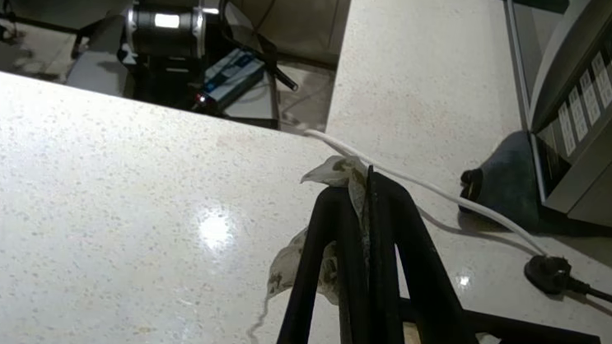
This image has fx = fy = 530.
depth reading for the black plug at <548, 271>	48.6 centimeters
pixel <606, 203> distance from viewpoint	49.3 centimeters
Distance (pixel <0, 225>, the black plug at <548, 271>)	49.3 centimeters
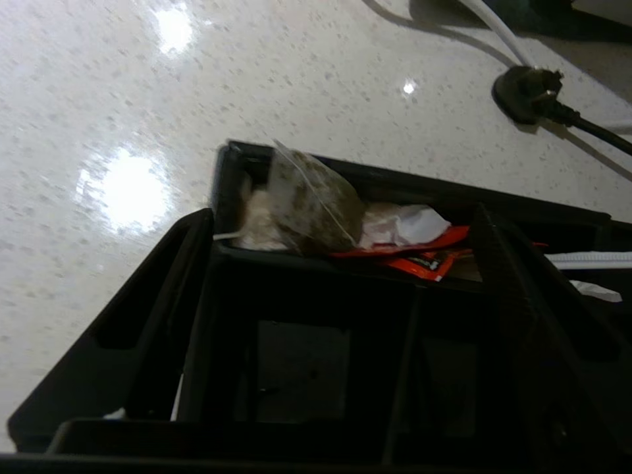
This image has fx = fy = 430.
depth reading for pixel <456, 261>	16.2 centimeters
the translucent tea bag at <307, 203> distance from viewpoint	14.3 centimeters
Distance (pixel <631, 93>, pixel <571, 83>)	5.1 centimeters
